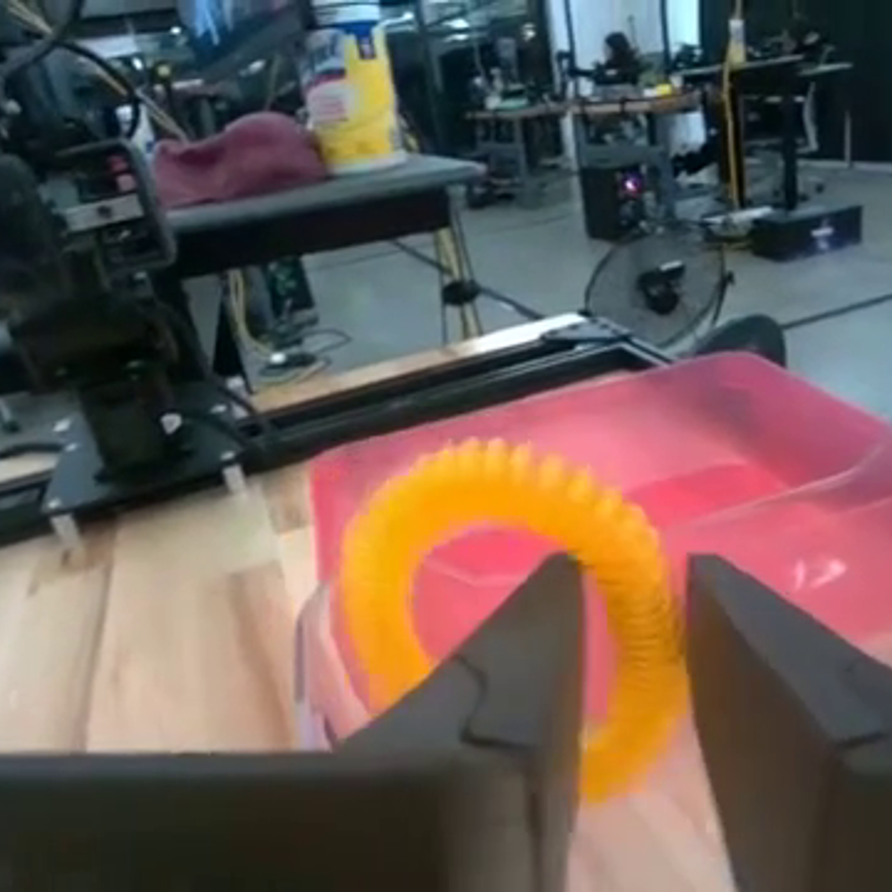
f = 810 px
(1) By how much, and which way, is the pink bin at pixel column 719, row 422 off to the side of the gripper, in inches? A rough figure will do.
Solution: Right 3 in
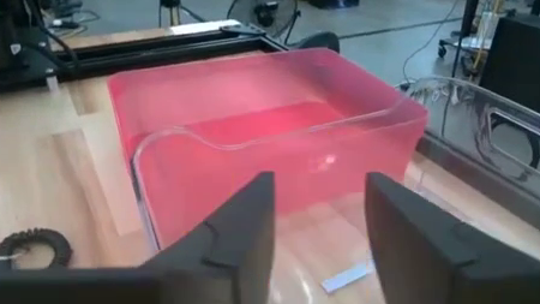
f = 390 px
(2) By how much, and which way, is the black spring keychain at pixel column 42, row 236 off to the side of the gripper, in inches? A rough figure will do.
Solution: Left 7 in
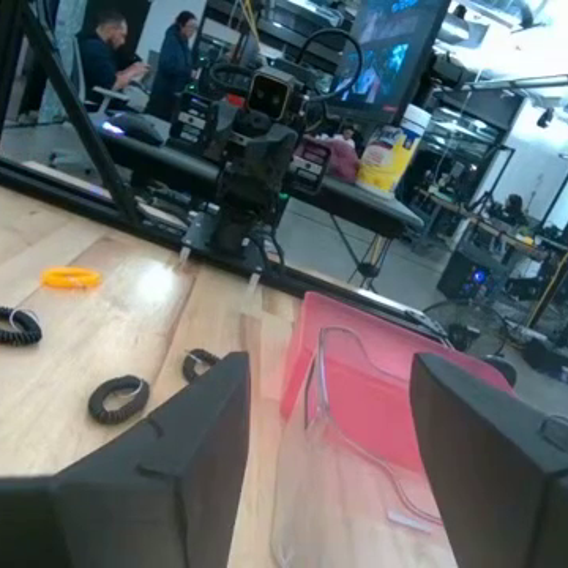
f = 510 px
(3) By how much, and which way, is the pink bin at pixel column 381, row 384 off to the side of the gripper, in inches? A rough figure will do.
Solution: Right 3 in
